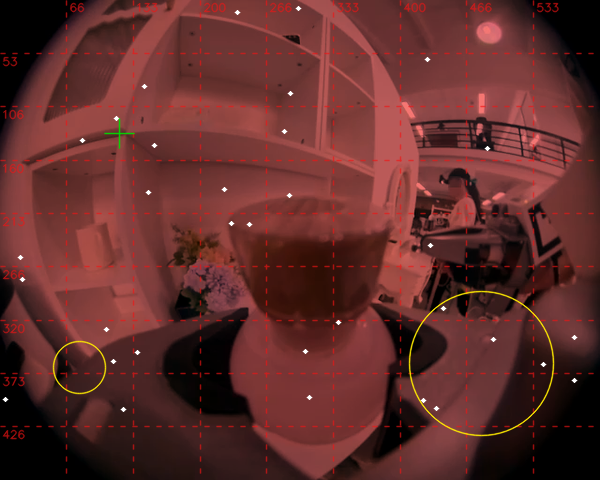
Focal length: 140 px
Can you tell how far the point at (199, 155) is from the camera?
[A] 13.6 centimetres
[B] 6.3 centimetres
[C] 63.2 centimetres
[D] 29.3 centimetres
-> D
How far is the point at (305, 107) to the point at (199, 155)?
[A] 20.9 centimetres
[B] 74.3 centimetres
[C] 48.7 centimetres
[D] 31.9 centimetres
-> D
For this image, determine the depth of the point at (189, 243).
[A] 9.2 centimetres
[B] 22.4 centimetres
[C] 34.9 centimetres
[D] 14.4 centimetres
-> C
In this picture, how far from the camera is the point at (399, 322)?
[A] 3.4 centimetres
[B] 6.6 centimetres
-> B
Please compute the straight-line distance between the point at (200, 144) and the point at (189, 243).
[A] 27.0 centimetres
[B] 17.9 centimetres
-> A
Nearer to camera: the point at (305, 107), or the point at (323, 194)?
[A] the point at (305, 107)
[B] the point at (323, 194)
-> A
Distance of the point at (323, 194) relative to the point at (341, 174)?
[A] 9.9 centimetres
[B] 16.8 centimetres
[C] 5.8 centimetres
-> B
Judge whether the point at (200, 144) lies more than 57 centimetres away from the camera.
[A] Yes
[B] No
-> B
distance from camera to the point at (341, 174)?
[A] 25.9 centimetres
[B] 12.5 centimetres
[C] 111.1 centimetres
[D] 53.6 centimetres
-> D
